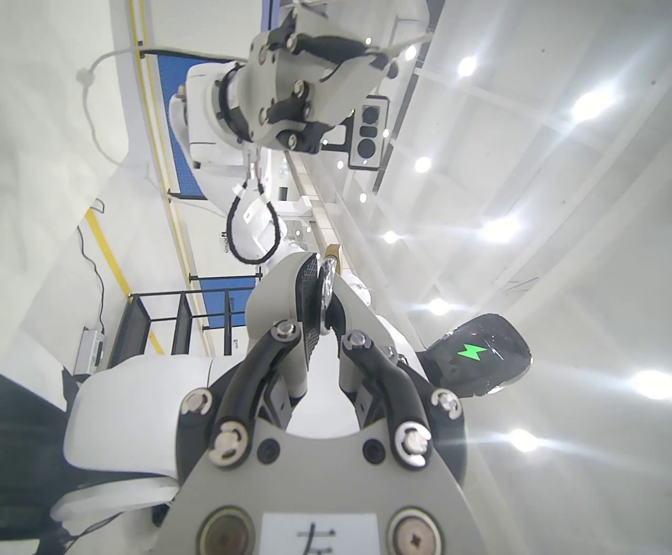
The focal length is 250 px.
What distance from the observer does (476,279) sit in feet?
17.834

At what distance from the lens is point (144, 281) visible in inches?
90.29

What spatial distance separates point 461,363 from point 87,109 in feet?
2.630

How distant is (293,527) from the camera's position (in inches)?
1.83

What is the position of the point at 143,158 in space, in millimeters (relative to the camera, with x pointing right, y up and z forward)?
(-1748, 1135, 2288)

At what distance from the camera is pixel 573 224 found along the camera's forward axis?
4.091 meters

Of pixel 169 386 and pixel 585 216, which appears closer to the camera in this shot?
pixel 169 386

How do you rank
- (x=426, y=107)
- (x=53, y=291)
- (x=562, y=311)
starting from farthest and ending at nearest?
(x=426, y=107), (x=562, y=311), (x=53, y=291)

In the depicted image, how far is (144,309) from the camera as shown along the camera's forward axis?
2.092 metres

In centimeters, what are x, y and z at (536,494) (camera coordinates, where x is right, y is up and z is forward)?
(349.7, -361.9, 377.3)

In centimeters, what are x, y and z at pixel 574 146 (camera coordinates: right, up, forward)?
(426.8, 227.1, 397.1)

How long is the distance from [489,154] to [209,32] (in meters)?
5.175

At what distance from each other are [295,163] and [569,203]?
22.840 feet

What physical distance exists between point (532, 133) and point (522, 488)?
6.327 metres

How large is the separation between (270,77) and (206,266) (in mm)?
4714

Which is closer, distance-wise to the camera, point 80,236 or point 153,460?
point 153,460

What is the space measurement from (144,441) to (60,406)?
1.905 feet

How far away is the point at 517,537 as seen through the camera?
12.678ft

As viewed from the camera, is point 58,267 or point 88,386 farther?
point 58,267

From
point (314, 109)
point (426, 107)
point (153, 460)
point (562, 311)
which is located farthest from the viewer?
point (426, 107)

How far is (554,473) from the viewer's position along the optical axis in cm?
356.3

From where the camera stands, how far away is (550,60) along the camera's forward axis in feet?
12.402

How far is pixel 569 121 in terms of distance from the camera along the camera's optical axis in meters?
3.884
